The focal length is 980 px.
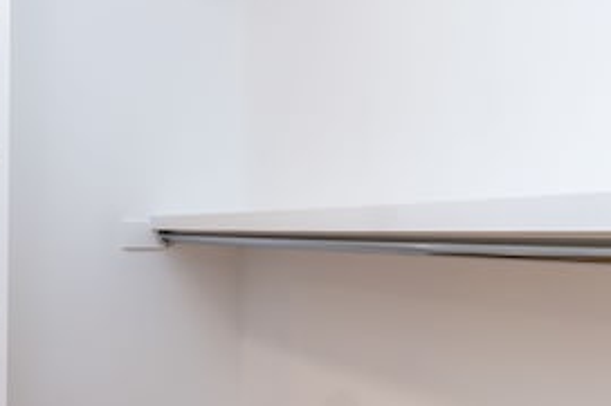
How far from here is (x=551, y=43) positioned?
1437 millimetres

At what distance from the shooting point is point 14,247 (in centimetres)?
254

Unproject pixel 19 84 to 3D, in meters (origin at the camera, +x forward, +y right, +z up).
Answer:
(2.56, -0.77, 0.32)

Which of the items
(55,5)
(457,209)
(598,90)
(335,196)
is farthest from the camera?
(55,5)

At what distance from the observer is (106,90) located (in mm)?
2640

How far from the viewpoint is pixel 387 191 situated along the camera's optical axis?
1882mm

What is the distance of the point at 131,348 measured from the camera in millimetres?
2644

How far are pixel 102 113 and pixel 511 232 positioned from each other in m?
1.81

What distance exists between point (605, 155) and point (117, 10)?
5.49 ft

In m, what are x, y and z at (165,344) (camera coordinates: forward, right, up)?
(2.67, -0.39, -0.39)

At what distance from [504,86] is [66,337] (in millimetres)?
1506

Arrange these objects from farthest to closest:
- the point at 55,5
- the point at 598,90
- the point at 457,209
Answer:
the point at 55,5 > the point at 598,90 > the point at 457,209

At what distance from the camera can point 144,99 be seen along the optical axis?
2.67 m

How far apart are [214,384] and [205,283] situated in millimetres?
287

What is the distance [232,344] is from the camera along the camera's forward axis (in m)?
2.73

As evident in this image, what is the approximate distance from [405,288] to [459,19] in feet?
1.60

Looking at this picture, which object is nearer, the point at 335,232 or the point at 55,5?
the point at 335,232

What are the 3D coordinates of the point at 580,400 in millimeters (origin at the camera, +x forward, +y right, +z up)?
(1353, 358, -263)

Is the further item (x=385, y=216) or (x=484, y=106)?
(x=484, y=106)

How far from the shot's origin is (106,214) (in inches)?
103

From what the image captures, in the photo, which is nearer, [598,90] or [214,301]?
[598,90]

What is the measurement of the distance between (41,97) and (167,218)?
0.51 m

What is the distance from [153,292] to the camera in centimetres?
266
